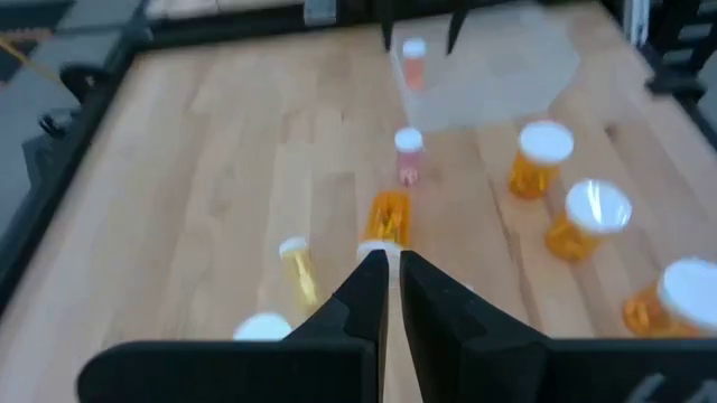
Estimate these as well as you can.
1. Tearing strips off a print of this image starting at its top, which of the small pinkish bottle at (409, 138) or the big white cap at (598, 206) is torn away first?
The small pinkish bottle
2. After img = np.flipud(img), which side of the small pinkish bottle at (409, 138) is the big white cap at (598, 206) on, left or right?
Right
3. From the viewpoint of someone facing the lens, which side is the big white cap at (598, 206) on when compared to the small pinkish bottle at (409, 138), right or left?
Left
